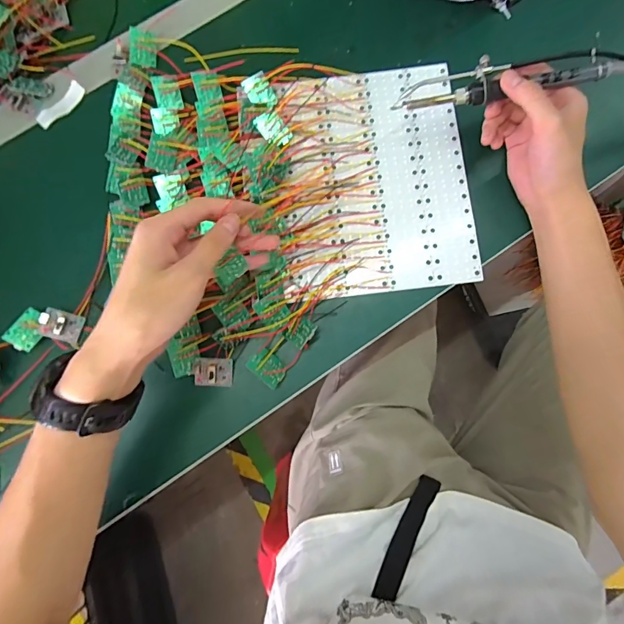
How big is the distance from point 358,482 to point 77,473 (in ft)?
0.93

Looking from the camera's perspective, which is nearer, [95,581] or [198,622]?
[95,581]

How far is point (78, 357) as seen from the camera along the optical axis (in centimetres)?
28.8

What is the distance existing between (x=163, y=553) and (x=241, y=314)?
3.282 feet

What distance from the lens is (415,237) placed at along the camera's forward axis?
15.88 inches

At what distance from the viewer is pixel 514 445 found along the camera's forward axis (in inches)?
23.48

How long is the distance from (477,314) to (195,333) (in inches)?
34.14

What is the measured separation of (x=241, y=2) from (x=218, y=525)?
1.14m

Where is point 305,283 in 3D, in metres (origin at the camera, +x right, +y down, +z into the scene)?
(-0.005, -0.030, 0.411)

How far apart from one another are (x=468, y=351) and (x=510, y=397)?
1.600ft

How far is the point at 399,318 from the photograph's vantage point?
15.99 inches

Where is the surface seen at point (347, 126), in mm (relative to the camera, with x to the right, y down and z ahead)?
(39, -198, 419)

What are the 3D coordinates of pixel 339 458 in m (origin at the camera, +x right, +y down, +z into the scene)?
(0.035, 0.173, 0.512)

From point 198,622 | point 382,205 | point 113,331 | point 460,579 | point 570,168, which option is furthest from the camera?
point 198,622

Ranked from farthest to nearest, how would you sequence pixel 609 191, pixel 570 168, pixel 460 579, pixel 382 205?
pixel 609 191 → pixel 460 579 → pixel 382 205 → pixel 570 168

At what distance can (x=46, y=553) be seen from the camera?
1.059ft

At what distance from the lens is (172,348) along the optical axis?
0.40m

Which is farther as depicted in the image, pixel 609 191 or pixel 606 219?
pixel 609 191

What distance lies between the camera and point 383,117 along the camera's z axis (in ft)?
1.36

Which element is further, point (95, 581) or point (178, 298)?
point (95, 581)

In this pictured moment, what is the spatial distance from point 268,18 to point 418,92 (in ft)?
0.63

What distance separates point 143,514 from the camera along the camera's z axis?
3.602 ft

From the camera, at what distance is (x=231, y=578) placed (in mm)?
1123
